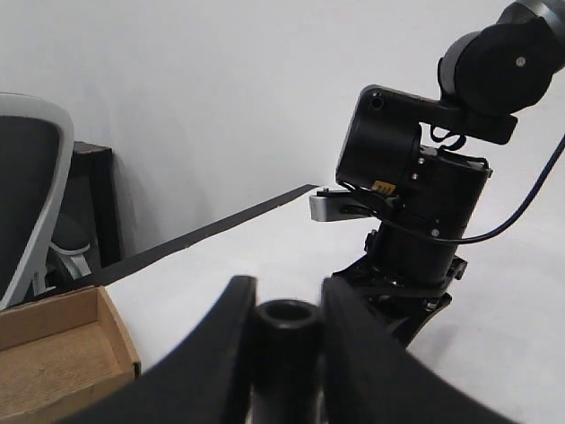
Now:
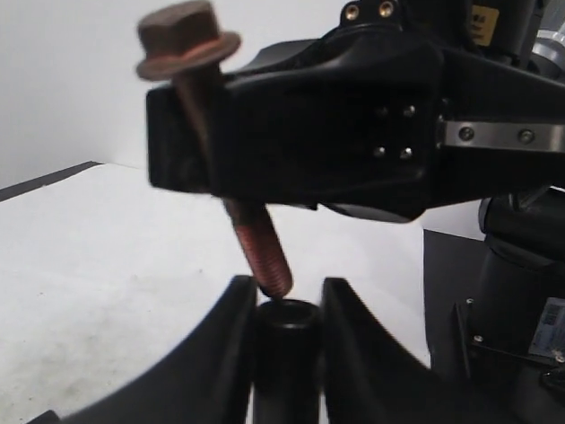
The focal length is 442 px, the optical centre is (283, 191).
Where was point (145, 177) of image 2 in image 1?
hidden
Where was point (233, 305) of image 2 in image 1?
on the gripper
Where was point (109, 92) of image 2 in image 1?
[331, 119]
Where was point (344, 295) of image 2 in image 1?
on the gripper
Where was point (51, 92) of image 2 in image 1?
[283, 124]
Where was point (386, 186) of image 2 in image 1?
moved
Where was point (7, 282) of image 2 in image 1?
[270, 282]
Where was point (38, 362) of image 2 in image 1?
hidden
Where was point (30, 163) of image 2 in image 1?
[265, 183]
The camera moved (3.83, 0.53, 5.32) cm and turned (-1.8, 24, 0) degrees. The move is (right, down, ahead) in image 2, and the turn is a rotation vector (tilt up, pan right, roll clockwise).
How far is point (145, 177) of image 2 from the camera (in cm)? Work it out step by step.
Same point in image 1: hidden, so can't triangulate
Estimated depth ≈ 83.8 cm
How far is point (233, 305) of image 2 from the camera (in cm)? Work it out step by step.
Same point in image 1: it moves with the camera, so can't triangulate
Estimated depth ≈ 9.7 cm
